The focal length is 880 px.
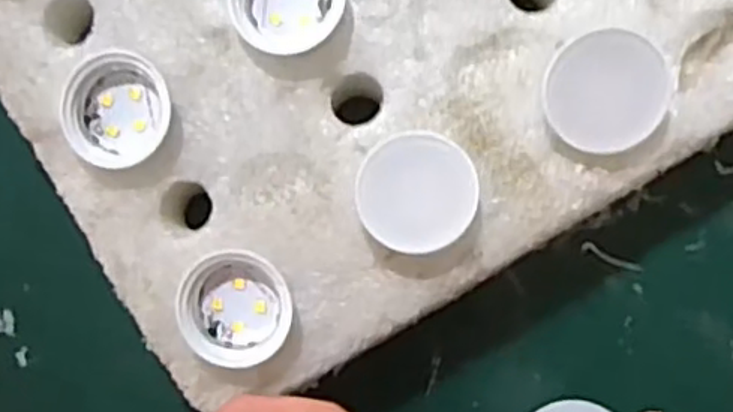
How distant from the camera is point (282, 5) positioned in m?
0.271

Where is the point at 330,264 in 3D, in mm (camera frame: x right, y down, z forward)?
(-11, 18, 266)

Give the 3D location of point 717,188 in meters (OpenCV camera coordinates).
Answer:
(0.113, -0.005, 0.300)

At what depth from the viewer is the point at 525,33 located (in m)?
0.269

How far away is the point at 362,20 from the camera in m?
0.270

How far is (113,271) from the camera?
10.43 inches

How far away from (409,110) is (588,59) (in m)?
0.052

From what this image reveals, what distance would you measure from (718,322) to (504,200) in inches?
3.58

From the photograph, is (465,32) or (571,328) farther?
(571,328)

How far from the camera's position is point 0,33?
10.64 inches

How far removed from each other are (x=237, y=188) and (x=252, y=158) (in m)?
0.010

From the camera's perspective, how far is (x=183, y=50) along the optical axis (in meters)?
0.269

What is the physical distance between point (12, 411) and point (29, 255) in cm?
5.6

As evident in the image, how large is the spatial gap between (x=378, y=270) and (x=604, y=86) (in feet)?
0.272

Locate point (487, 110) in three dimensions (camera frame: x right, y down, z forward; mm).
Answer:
(35, -28, 268)

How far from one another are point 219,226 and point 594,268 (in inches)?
4.94

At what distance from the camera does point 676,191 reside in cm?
29.9

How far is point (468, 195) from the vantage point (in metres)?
0.255

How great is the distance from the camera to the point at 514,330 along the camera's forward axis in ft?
0.978

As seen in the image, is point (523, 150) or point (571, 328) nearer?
point (523, 150)
